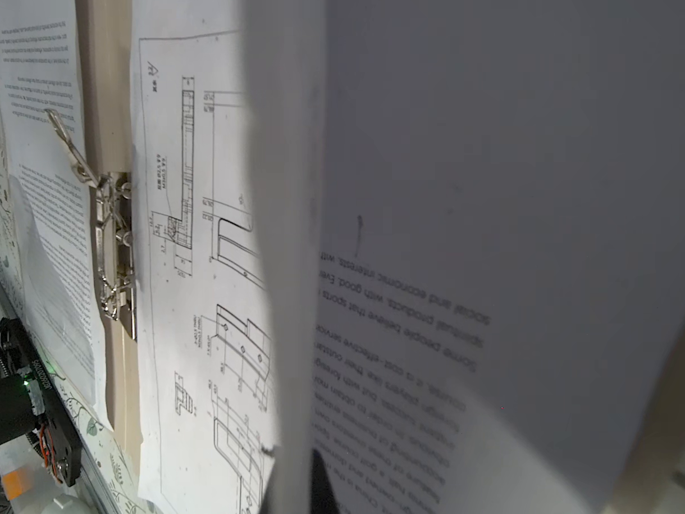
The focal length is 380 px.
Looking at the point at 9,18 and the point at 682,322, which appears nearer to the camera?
the point at 682,322

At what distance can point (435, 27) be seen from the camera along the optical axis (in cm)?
9.6

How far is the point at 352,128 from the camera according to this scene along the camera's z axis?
0.373 feet

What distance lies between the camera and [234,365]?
0.162 m

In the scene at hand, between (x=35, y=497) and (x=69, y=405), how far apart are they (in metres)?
0.326

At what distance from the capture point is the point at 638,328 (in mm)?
87

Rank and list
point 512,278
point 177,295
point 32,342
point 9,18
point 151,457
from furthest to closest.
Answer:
point 32,342, point 9,18, point 151,457, point 177,295, point 512,278

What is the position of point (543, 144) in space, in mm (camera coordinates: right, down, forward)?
(43, -23, 88)

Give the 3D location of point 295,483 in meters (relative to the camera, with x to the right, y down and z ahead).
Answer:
(-0.011, 0.045, 0.080)

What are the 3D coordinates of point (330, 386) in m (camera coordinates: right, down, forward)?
(-0.005, 0.044, 0.138)

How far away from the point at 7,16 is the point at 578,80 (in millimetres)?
385

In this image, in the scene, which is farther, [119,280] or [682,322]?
[119,280]

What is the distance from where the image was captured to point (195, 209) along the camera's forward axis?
159 millimetres

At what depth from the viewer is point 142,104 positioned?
6.71 inches

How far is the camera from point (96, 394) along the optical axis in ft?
0.922

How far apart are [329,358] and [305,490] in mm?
59

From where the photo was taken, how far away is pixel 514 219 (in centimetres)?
9.4

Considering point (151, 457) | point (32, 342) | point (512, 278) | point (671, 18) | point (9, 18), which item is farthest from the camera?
point (32, 342)

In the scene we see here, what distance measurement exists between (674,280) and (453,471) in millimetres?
72

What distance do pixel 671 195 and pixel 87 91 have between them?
261 millimetres

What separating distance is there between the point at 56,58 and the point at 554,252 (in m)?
0.296

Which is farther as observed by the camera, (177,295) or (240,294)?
(177,295)

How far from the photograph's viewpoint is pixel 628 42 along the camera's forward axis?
7.8 cm
